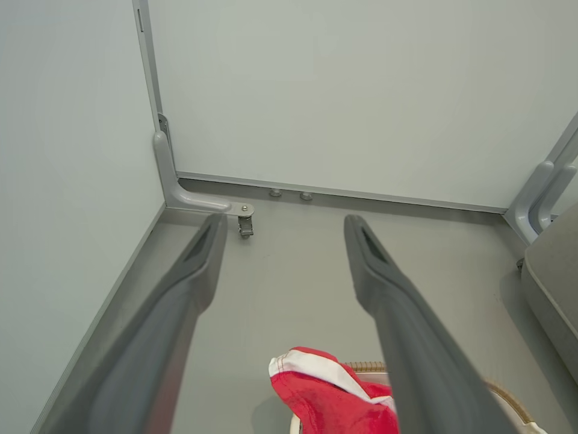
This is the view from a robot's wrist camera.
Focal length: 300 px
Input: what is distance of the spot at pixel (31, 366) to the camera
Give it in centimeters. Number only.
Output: 32.5
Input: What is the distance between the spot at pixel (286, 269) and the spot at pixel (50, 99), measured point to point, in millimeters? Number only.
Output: 542
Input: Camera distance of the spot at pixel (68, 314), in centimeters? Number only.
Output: 39.2
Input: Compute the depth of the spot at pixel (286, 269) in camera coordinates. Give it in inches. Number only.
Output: 28.0
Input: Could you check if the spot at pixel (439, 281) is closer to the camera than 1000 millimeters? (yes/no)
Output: Yes
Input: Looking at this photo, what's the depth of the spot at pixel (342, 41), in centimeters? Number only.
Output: 62.0
